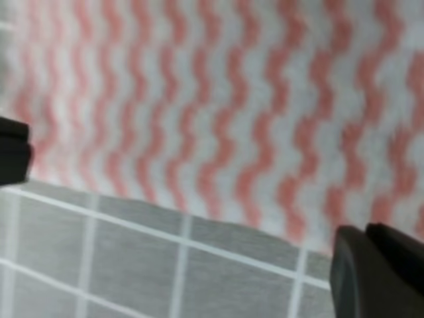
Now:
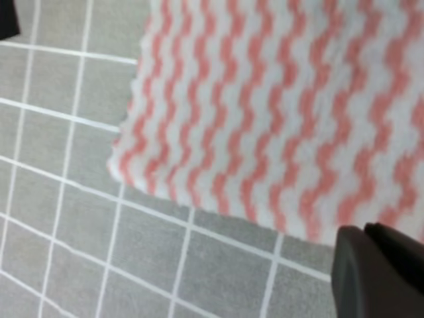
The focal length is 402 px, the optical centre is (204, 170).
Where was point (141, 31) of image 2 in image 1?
out of view
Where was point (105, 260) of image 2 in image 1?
[4, 257]
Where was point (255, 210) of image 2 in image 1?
[154, 191]
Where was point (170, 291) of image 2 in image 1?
[77, 287]
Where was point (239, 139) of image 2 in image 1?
[133, 110]
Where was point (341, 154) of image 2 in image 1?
[243, 119]
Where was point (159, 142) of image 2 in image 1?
[45, 119]
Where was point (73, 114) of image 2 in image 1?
out of view
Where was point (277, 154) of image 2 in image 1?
[175, 125]
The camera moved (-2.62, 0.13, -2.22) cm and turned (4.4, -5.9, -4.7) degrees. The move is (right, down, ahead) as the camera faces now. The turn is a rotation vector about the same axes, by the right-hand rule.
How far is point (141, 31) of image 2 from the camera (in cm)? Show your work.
Match in image 1: out of view, so can't triangulate
Depth by eye ~ 22.1 cm
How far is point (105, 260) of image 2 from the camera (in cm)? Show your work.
Match in image 1: (4, 257)
Lens distortion: small
Corrected for the turn = (4, 257) rotated by (-4.4, 5.9, 4.7) degrees = (43, 270)
Shift in x = 43 - 105 = -62 px
Pixels from centre = 43 - 204 = -161 px
Depth = (focal length * move right - pixels from centre * move ahead) / shift = (402 * (-2.62) - (-161) * (-2.22)) / (-62) = (-1053.24 - 357.42) / (-62) = -1410.66 / (-62) = 22.8 cm
